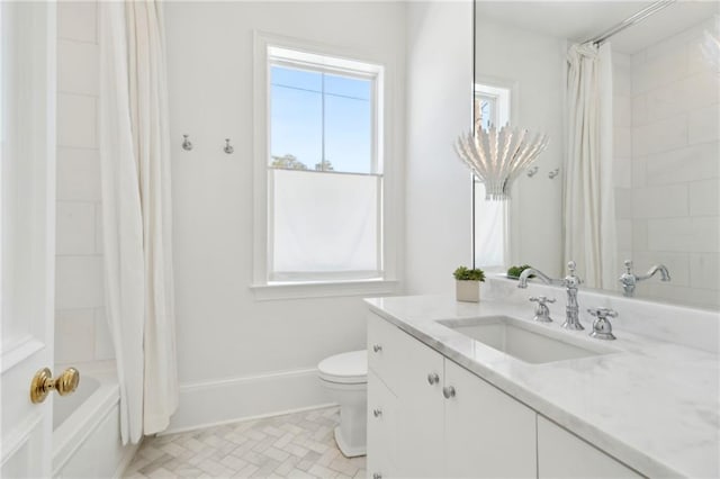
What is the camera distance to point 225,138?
218 centimetres

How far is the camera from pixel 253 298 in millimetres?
2238

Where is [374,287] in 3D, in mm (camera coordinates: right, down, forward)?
(101, 343, 2502)

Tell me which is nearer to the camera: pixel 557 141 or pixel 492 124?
pixel 557 141

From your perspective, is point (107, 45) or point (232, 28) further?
point (232, 28)

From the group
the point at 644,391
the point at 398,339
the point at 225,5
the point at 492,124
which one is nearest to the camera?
the point at 644,391

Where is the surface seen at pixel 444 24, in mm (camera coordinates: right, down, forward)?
(503, -1276, 2062)

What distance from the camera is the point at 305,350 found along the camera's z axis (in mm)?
2346

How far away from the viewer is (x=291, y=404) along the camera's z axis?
7.50ft

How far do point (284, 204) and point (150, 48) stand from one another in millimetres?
1093

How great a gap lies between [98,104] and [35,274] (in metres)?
1.68

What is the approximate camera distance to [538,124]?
1412 mm

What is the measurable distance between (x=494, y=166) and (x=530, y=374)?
1039mm

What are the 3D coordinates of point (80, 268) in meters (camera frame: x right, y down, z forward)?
(-1.51, 0.15, 1.88)

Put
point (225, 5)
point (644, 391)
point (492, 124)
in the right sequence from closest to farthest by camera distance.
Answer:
point (644, 391) → point (492, 124) → point (225, 5)

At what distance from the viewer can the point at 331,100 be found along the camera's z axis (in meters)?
2.52

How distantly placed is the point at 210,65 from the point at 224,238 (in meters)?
1.07

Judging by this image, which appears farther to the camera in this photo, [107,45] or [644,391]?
[107,45]

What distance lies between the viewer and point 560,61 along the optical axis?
1343 mm

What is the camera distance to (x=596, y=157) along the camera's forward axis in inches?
47.3

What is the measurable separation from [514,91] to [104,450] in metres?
2.36

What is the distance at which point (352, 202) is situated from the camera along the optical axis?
2.50 metres

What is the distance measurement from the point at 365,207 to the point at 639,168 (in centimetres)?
168
